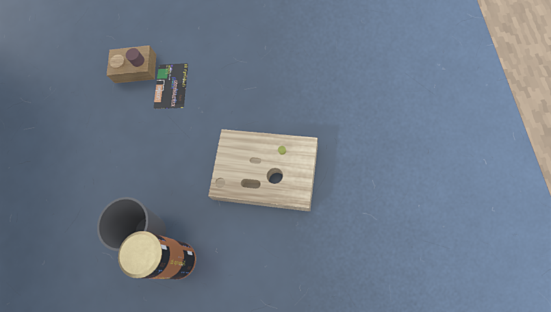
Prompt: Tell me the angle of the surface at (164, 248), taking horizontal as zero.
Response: 90 deg.

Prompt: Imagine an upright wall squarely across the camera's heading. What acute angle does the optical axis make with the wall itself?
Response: 20 deg.

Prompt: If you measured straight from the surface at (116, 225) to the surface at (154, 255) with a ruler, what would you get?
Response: 13.7 cm.

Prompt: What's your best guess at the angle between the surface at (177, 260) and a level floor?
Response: 90 deg.

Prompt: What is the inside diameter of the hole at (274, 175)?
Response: 2.5 cm.

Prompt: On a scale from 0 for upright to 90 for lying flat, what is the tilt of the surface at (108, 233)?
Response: 7 deg.

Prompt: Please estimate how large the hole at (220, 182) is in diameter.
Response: 1.6 cm.

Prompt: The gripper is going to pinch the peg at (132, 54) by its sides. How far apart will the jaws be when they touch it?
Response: 2.3 cm.

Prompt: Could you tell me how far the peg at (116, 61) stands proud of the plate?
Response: 0.6 cm.

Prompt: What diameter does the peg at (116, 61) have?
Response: 2.6 cm.

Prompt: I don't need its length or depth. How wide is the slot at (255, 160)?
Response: 1.0 cm.

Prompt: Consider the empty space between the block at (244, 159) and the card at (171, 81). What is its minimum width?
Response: 9.3 cm.

